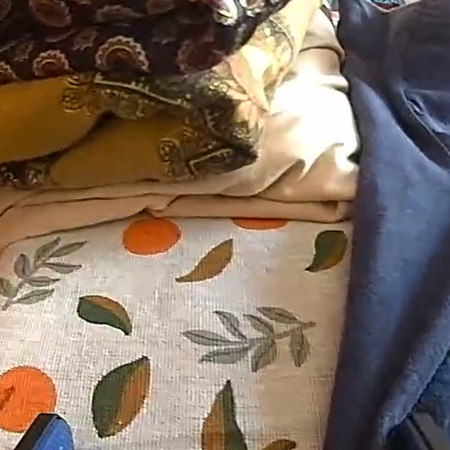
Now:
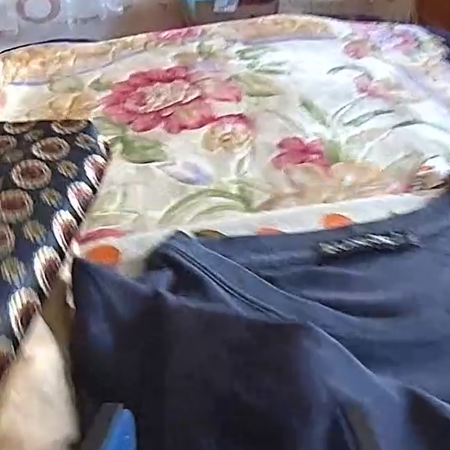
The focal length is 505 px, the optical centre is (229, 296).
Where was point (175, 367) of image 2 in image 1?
[404, 35]
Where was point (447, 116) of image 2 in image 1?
out of view
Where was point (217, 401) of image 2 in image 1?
[430, 44]
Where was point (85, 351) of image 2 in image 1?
[345, 31]
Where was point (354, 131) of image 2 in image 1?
out of view
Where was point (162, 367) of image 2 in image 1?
[395, 36]
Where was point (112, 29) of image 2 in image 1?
hidden
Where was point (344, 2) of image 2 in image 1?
out of view
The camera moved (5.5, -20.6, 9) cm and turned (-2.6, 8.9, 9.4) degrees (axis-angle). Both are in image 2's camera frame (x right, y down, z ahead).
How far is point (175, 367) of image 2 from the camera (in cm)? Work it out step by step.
Match in image 1: (404, 35)
Lens distortion: too large to triangulate
Depth ≈ 17.5 cm
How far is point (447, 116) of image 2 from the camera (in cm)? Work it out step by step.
Match in image 1: out of view, so can't triangulate
Depth ≈ 87.7 cm
